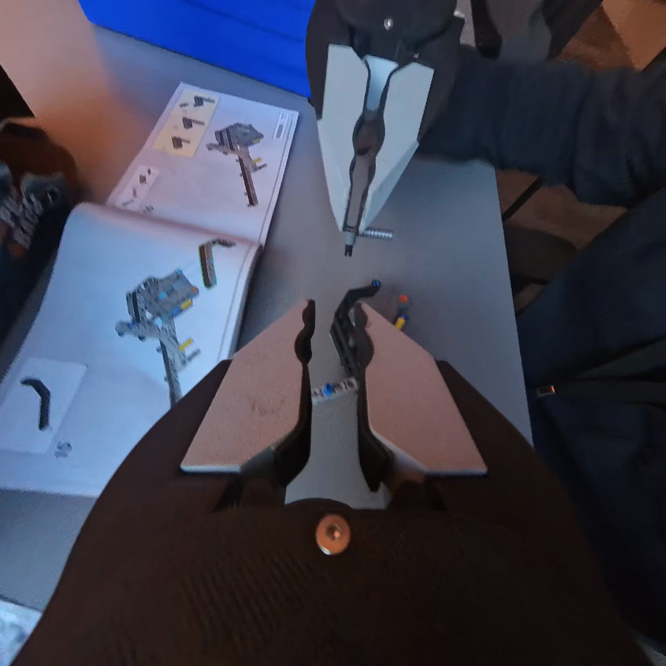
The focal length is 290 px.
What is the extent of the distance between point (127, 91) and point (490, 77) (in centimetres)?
36.8

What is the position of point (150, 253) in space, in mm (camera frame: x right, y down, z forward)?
(-125, -55, 202)

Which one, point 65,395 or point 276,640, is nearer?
point 276,640

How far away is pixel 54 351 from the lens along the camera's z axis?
189 mm

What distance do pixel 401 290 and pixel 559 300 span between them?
0.18m

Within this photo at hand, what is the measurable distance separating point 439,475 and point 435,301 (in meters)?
0.22

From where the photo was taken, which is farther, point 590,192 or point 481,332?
point 590,192

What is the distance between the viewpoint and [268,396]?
3.22 inches

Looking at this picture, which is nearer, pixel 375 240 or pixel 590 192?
pixel 375 240

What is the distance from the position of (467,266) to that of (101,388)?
31.7 centimetres

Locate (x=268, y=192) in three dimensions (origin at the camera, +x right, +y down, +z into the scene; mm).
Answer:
(-60, -133, 274)

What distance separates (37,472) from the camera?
0.17 m

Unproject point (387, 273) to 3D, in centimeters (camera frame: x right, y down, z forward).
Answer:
(5.1, -5.6, 26.7)

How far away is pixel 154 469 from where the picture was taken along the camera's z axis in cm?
6.4

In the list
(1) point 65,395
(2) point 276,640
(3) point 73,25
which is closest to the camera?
(2) point 276,640

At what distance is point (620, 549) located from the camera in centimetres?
21.1

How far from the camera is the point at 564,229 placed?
5.071 feet

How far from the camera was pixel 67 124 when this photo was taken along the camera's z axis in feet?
0.86

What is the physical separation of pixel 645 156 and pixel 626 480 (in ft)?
0.97

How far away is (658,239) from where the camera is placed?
0.24m

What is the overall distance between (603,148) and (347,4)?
0.30m

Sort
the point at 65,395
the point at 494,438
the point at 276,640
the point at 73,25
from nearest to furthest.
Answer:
the point at 276,640 → the point at 494,438 → the point at 65,395 → the point at 73,25

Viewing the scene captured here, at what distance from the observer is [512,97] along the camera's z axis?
0.30 m
